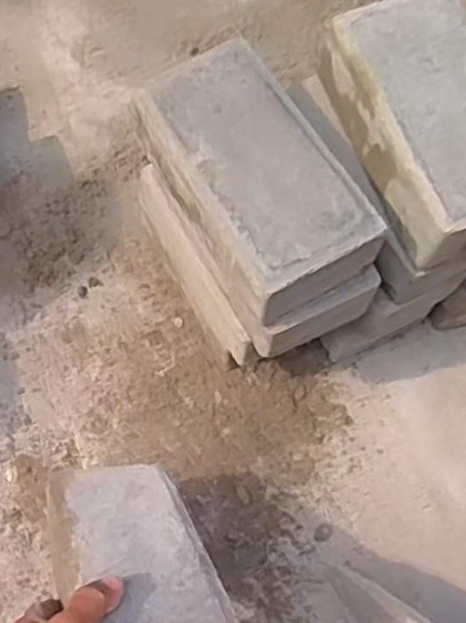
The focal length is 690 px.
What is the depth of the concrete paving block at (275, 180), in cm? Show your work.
Edge pixels: (173, 69), (335, 287)
Real size ≈ 21.3 cm
Size in the image = sqrt((335 - 173)^2 + (287 - 69)^2) = 272 px
Depth = focal length * real size / size in the image = 690 * 21.3 / 272 = 54.0 cm
